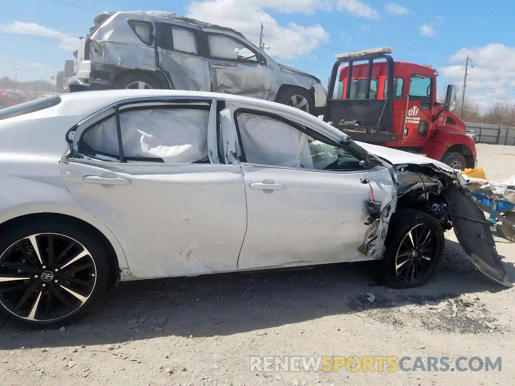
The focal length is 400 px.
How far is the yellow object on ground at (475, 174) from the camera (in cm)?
591.0
